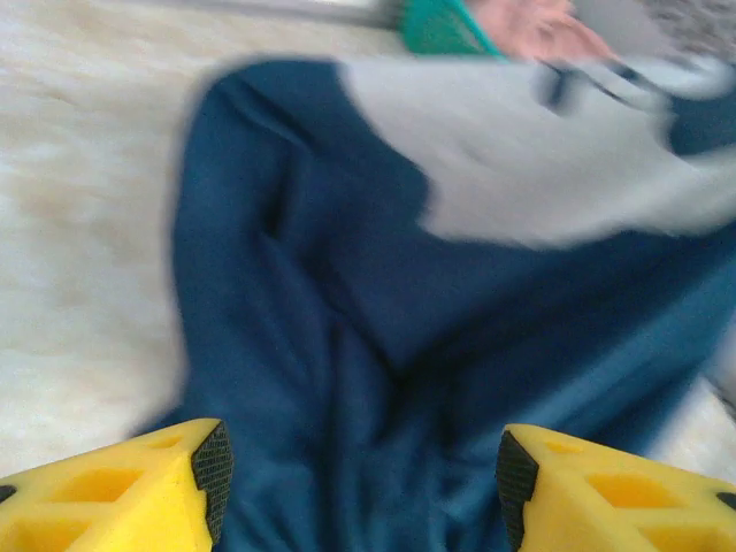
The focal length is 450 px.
Question: How far does the camera sit from the surface at (x=531, y=441)?
A: 78.4 cm
B: 36.7 cm
C: 17.2 cm
D: 8.1 cm
Answer: D

Question: The surface at (x=699, y=419) or the surface at (x=386, y=423): which one is nearer the camera?
A: the surface at (x=699, y=419)
B: the surface at (x=386, y=423)
Answer: B

Question: Looking at this photo, what's the depth of the surface at (x=277, y=413)?
A: 50.7 cm
B: 104.0 cm
C: 24.7 cm
Answer: C

Question: Which is the more faraway one, the surface at (x=198, y=499) or the surface at (x=228, y=350)?
A: the surface at (x=228, y=350)
B: the surface at (x=198, y=499)
Answer: A

Question: Say the depth of the surface at (x=566, y=534).
A: 6.5 cm
B: 13.5 cm
Answer: A

Question: how far apart the surface at (x=566, y=534) and the surface at (x=531, y=441)
Give it in centimetres.
Answer: 1.8 cm

